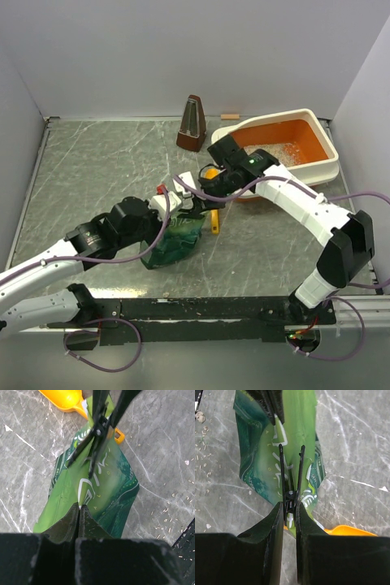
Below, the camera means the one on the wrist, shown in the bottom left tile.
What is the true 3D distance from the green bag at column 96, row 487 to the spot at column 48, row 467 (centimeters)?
~19.5 cm
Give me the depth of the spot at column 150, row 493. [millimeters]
~314 mm
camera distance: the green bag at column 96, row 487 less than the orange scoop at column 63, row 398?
Yes
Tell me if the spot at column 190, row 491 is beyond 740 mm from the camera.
No
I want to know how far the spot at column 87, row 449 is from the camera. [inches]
~6.2 in
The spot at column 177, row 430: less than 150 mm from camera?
No
